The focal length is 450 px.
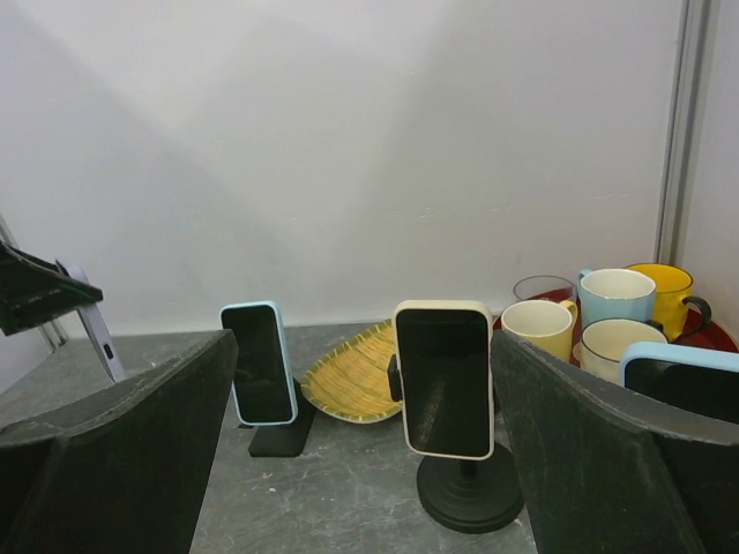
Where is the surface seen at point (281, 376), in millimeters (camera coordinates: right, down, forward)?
(-101, 116, 528)

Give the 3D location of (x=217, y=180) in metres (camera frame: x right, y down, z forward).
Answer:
(-0.258, -0.168, 0.775)

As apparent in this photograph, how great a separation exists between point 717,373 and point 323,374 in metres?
0.504

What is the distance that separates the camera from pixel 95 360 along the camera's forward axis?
85.1 cm

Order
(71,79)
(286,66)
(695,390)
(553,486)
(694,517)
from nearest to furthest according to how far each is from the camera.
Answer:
(694,517), (553,486), (695,390), (286,66), (71,79)

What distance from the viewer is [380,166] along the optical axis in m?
0.719

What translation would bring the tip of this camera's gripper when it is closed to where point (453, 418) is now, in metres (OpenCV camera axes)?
(0.073, 0.095, 0.224)

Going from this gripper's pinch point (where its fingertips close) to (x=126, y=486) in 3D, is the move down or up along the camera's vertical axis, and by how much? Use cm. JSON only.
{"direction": "down", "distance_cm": 1.8}

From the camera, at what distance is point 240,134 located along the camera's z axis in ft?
2.404

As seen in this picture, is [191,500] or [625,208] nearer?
[191,500]

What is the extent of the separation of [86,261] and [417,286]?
66.2cm

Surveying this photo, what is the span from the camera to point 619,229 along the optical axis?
699 millimetres

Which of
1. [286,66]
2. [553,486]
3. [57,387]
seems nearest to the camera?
[553,486]

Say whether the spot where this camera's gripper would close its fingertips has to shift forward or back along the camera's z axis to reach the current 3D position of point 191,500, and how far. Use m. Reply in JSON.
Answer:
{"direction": "back", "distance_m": 0.036}

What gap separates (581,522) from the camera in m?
0.088

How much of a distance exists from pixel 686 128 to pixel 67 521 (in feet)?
2.483

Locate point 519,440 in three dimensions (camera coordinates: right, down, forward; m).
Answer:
(0.041, 0.044, 0.123)

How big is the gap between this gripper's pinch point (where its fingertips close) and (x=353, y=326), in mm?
657

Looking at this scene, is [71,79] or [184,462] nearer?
[184,462]

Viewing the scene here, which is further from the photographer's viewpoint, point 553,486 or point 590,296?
point 590,296

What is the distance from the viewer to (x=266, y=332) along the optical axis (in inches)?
20.48

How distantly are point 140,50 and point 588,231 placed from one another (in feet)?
2.491

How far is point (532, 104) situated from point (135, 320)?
0.853 meters

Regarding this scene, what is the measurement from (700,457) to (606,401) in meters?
0.030

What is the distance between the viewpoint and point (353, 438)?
0.563 metres

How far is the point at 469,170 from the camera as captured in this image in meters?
0.698

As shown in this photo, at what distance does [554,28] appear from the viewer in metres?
0.599
